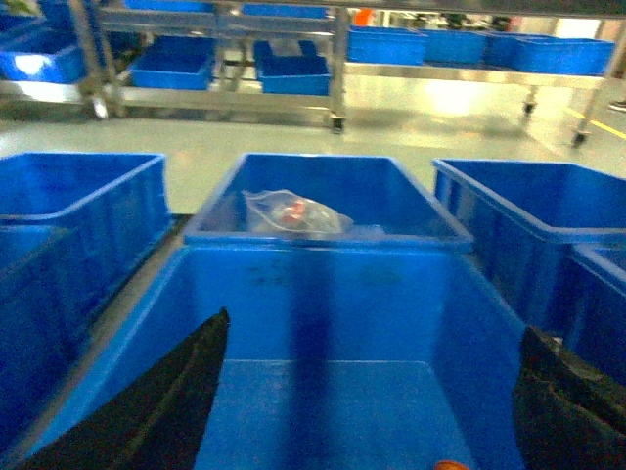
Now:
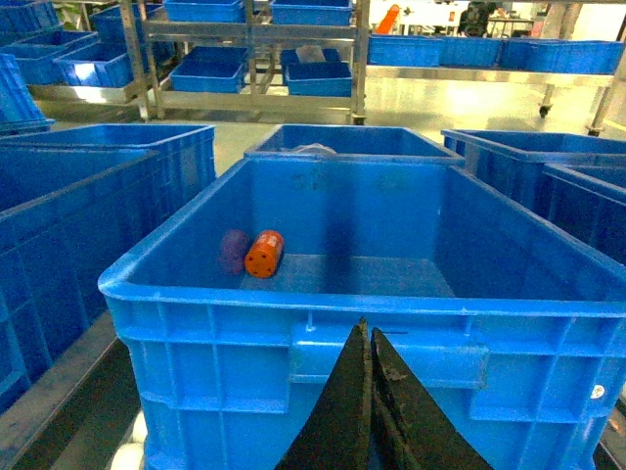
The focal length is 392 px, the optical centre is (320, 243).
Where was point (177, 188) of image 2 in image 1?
[110, 252]
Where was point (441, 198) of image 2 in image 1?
[443, 293]
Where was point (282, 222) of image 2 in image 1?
[236, 322]
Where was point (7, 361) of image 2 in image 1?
out of view
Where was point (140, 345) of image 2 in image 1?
out of view
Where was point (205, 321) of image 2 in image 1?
out of view
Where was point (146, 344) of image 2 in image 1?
out of view
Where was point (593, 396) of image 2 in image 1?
out of view
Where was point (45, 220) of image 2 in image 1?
out of view
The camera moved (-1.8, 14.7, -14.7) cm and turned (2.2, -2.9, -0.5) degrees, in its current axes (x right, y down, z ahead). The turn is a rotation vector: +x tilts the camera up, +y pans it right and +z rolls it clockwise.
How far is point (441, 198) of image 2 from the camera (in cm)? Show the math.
Match in image 1: (443, 293)
Lens distortion: small
Without the rotation = (443, 293) rotated by (-2.2, 2.9, 0.5) degrees = (465, 311)
Parallax in y = 311 - 198 = 113 px
Pixels from centre = 311 - 243 = 68 px
Depth = (focal length · move down - pixels from centre · move ahead) / parallax = (392 · 14.7 - 68 · (-14.7)) / 113 = (5762.4 - (-999.6)) / 113 = 6762 / 113 = 59.8 cm
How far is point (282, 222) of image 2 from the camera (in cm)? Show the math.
Match in image 1: (236, 322)
Lens distortion: small
Without the rotation = (236, 322) rotated by (-2.2, 2.9, 0.5) degrees = (255, 336)
Parallax in y = 336 - 222 = 114 px
Pixels from centre = 336 - 243 = 93 px
Depth = (focal length · move down - pixels from centre · move ahead) / parallax = (392 · 14.7 - 93 · (-14.7)) / 114 = (5762.4 - (-1367.1)) / 114 = 7129.5 / 114 = 62.5 cm
